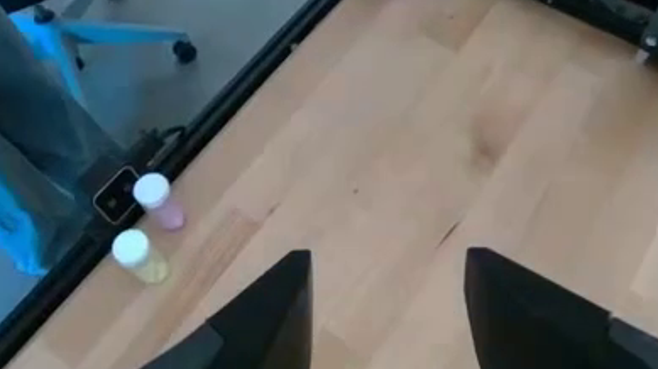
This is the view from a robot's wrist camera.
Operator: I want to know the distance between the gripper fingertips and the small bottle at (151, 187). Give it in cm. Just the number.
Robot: 36.1
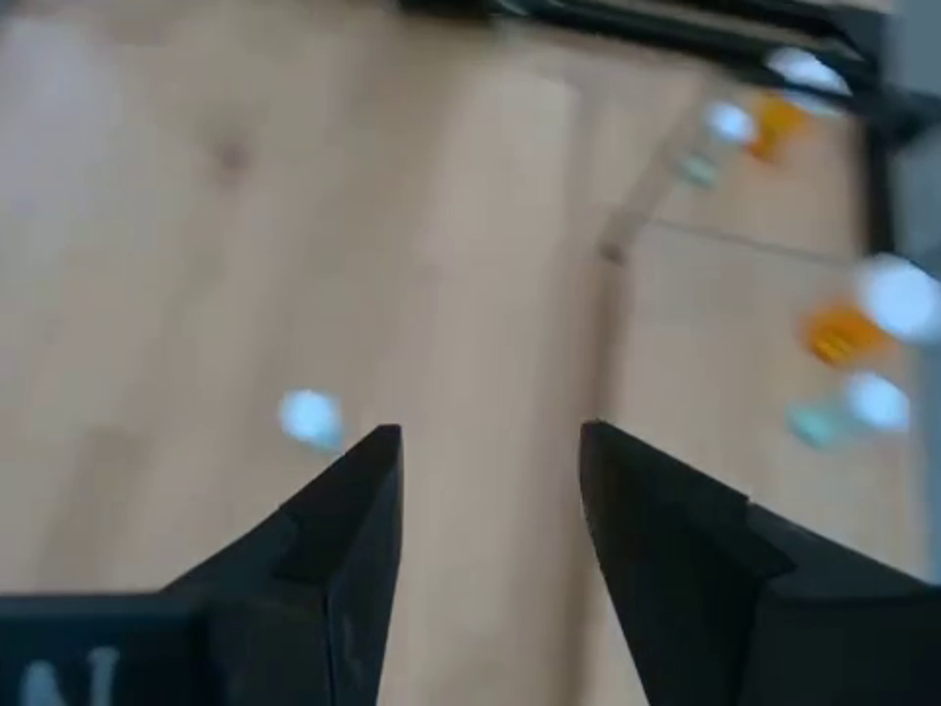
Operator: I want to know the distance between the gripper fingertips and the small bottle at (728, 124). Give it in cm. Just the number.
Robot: 43.3
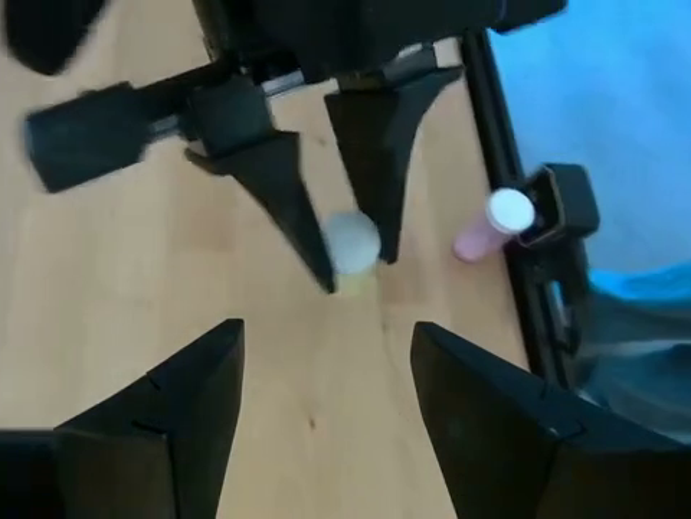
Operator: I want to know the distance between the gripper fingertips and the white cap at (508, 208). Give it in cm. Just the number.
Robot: 20.9
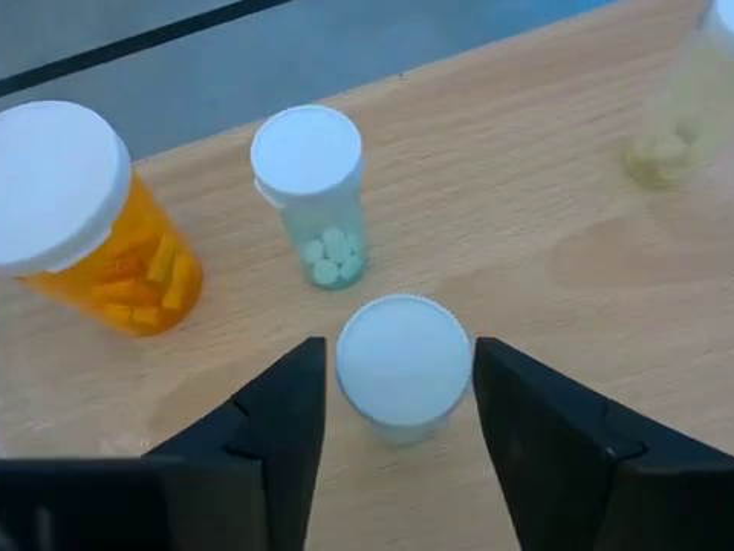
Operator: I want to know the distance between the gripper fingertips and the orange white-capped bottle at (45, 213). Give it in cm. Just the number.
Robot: 8.6
